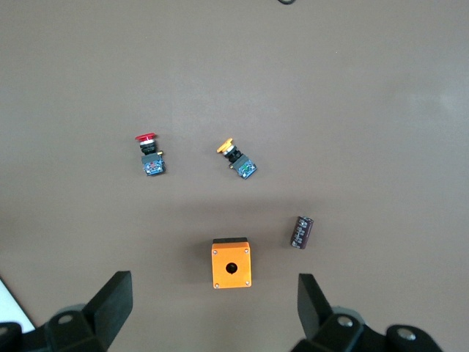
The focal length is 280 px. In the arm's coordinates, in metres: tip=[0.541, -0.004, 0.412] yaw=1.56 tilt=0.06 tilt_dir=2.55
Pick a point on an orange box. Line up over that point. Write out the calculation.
Orange box: pixel (230, 252)
Spot straight below the gripper: (222, 193)
Error right in the picture ≈ 0.012 m
Error up in the picture ≈ -0.106 m
Picture right, in the arm's axes = (cos(yaw), sin(yaw)) = (cos(1.56), sin(1.56)) = (0.011, 1.000)
Picture up, in the arm's axes = (-sin(yaw), cos(yaw)) = (-1.000, 0.011)
Move = error right · picture right + error up · picture up = 0.012 · (0.011, 1.000) + (-0.106) · (-1.000, 0.011) = (0.106, 0.011) m
Target = tip + move = (0.541, -0.004) + (0.106, 0.011) = (0.647, 0.007) m
Length of the move = √(0.106² + 0.011²) = 0.107 m
Lined up already (within 0.02 m)? 0.107 ≥ 0.02, so no
